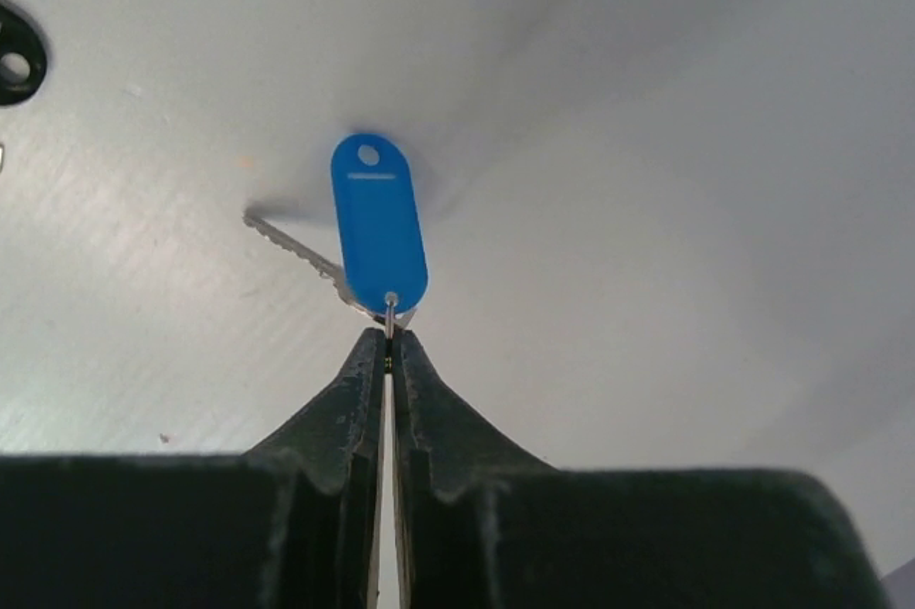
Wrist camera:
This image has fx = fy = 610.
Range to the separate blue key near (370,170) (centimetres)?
approx. 16.6 centimeters
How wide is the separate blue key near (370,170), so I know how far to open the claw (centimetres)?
approx. 2.1 centimeters
